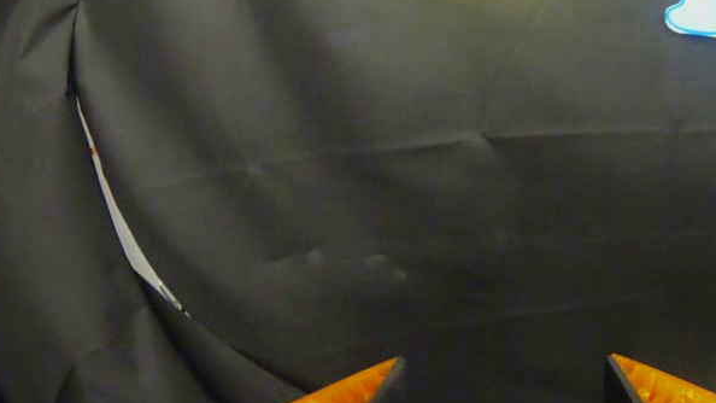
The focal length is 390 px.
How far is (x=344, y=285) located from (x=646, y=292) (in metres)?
0.58

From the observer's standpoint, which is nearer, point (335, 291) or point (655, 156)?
point (655, 156)

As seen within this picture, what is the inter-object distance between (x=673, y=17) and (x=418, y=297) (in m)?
0.69

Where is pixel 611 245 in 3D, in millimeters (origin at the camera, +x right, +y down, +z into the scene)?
(425, 90, 568)

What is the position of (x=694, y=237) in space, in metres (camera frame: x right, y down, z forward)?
(0.588, 0.077, 0.513)

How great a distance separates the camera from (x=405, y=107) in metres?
0.55

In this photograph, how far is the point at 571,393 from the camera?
71.5 cm

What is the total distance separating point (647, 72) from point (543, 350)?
25.50 inches

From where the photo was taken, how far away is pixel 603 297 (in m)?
0.62

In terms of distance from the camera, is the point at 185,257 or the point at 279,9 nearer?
the point at 279,9

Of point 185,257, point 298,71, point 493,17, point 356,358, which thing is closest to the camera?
point 493,17

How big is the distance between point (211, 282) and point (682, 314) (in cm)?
93.7

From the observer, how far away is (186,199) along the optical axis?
1.989 feet

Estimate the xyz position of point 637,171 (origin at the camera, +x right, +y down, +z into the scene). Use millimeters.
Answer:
(428, -56, 502)

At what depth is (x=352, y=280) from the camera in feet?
2.26

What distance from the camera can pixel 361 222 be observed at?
2.121 ft

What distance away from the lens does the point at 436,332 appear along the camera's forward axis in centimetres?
72.2

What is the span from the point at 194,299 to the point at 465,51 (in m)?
0.65

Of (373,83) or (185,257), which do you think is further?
(185,257)

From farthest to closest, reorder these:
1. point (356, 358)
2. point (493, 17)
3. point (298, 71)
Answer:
point (356, 358) → point (298, 71) → point (493, 17)

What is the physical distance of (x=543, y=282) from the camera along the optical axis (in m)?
0.63

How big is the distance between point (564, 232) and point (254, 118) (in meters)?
0.53

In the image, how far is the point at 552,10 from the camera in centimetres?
43.9
